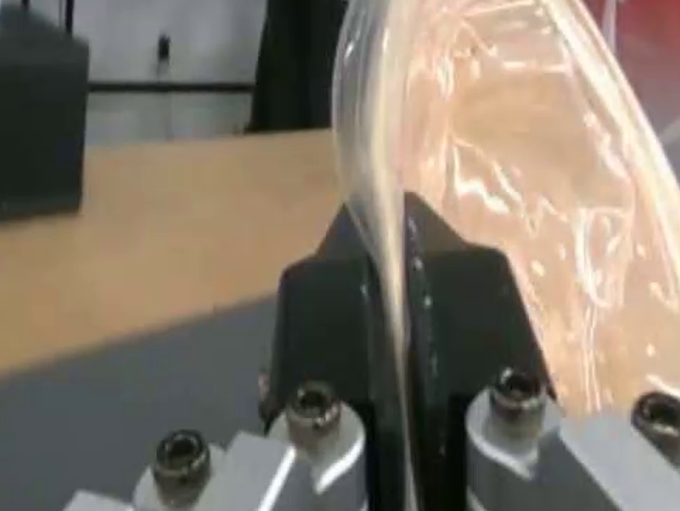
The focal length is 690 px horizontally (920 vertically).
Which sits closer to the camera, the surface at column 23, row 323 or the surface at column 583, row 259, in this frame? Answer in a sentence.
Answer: I'd say the surface at column 583, row 259.
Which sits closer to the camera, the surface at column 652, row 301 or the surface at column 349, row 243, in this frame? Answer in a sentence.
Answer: I'd say the surface at column 349, row 243.
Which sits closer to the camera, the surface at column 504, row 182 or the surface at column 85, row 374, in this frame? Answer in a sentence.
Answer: I'd say the surface at column 504, row 182.
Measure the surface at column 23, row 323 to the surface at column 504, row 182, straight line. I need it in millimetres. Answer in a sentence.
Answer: The distance is about 281 mm.
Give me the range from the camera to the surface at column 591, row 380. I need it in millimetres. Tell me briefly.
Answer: About 195 mm.
